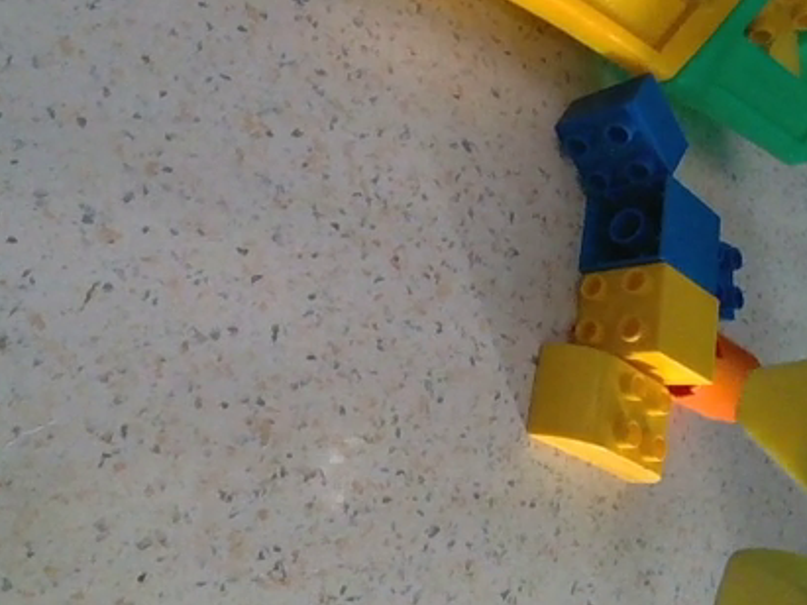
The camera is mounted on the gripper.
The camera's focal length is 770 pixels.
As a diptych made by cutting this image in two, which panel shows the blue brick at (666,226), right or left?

right

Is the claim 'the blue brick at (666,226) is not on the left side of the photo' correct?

yes

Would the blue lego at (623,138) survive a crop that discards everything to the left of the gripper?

yes

